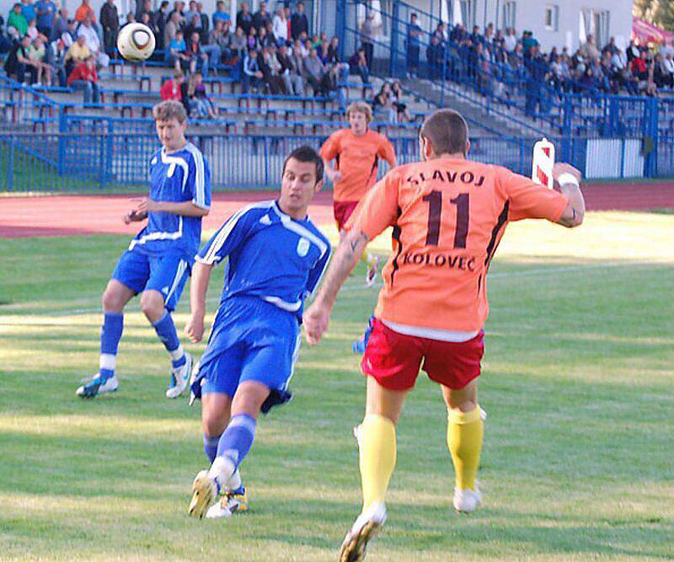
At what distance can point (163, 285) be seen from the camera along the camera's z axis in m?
8.95

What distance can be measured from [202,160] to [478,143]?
26.7 metres

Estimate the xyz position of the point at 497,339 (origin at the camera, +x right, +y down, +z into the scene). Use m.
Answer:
(1.46, 0.53, 11.70)

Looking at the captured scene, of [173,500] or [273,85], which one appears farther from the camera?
[273,85]

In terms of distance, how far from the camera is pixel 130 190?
91.6 feet

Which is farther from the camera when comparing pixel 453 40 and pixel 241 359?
pixel 453 40

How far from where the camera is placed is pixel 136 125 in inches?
1135

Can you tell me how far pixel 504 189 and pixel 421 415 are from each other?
307cm

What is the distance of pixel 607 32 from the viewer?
5650 centimetres

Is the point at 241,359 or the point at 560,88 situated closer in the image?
the point at 241,359

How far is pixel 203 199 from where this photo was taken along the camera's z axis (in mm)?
8969

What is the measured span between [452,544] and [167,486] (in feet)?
5.29

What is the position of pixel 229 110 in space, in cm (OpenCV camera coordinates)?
(-273, -433, 3272)

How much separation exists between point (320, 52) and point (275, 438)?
102 feet

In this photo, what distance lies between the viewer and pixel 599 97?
135 feet

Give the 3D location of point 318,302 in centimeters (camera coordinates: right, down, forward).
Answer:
(-8, 9, 540)

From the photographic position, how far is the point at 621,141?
39844 mm

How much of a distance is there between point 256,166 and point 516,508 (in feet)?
81.8

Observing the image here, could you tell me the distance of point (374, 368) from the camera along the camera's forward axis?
5.72 meters

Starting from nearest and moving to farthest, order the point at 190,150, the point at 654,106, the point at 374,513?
1. the point at 374,513
2. the point at 190,150
3. the point at 654,106

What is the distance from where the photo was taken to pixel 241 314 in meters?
6.10

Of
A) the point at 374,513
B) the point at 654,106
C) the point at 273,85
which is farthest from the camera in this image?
the point at 654,106

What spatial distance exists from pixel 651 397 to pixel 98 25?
25.2 metres
